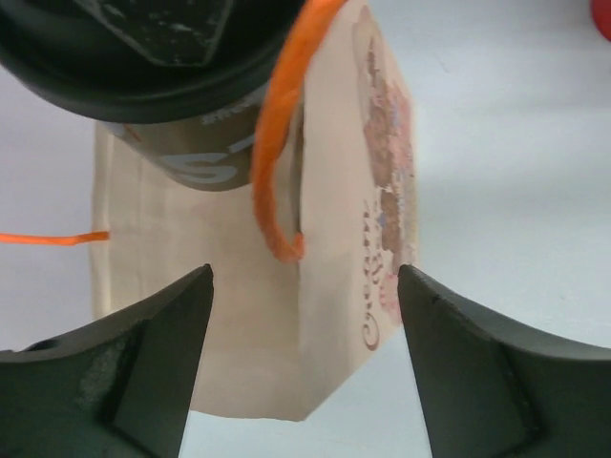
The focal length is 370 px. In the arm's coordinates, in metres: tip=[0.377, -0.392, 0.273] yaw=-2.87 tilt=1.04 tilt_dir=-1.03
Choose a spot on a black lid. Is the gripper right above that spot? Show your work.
Black lid: pixel (102, 59)
Spot straight below the gripper: (411, 270)
Offset right in the image ≈ -0.005 m
Offset up in the image ≈ 0.046 m
Image right, in the arm's axes = (cos(yaw), sin(yaw)) = (cos(-2.87), sin(-2.87)) = (-0.963, -0.268)
Image up, in the arm's axes = (-sin(yaw), cos(yaw)) = (0.268, -0.963)
Move = offset right * image right + offset up * image up = -0.005 * (-0.963, -0.268) + 0.046 * (0.268, -0.963) = (0.017, -0.043) m
New position = tip + move = (0.377, -0.392) + (0.017, -0.043) = (0.394, -0.435) m
Length of the move = sqrt(0.017^2 + (-0.043)^2) = 0.046 m
Lined up (within 0.02 m)? 0.046 >= 0.02, so no
